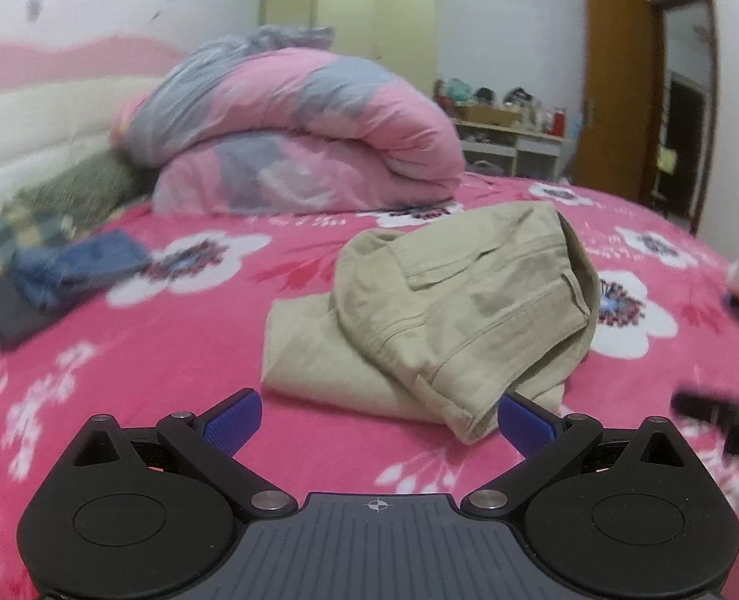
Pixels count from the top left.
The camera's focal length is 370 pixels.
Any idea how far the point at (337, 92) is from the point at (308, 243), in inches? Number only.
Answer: 11.9
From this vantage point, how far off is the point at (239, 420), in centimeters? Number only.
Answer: 11.9
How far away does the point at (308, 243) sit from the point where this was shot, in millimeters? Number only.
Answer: 559
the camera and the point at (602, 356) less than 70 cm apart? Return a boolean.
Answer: True
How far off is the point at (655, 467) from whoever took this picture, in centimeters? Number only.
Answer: 5.8
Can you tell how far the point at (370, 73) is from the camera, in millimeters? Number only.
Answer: 639
